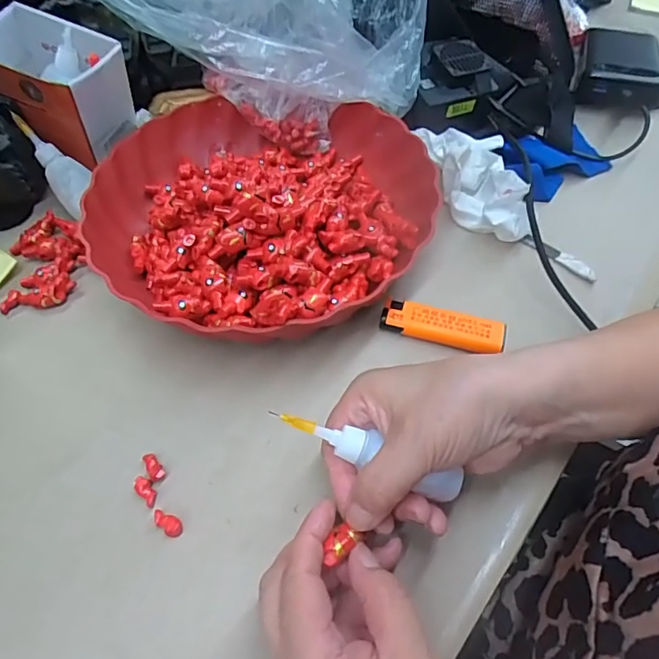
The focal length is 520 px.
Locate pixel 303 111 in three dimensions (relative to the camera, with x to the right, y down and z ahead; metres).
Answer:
(-0.022, -0.182, 0.431)

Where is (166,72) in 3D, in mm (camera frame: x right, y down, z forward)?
(-151, -238, 479)

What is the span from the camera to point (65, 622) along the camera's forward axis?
25.4cm

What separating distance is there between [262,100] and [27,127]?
7.26 inches

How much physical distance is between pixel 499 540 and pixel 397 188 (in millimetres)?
261

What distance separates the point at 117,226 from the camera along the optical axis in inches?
15.03

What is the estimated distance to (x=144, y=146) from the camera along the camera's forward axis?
0.418 metres

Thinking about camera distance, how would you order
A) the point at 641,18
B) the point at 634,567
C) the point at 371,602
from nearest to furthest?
the point at 634,567 < the point at 371,602 < the point at 641,18

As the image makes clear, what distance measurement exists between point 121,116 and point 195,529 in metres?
0.352

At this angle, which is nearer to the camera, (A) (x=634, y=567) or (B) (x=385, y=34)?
(A) (x=634, y=567)

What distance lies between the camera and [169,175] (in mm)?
437

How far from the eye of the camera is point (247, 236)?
1.085 feet

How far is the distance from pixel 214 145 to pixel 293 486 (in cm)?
31.0

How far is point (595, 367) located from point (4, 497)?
32.3cm

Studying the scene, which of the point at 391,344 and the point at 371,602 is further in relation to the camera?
the point at 391,344

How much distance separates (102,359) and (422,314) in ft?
0.701

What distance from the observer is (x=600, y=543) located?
21.1 cm

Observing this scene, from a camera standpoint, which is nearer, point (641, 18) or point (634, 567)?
point (634, 567)

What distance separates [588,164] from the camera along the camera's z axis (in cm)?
44.6

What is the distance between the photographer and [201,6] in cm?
43.0

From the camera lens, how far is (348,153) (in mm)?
442

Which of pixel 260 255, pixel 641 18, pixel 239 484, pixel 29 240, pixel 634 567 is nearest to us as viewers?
pixel 634 567

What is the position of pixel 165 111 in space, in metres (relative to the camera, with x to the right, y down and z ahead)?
(-0.138, -0.184, 0.435)
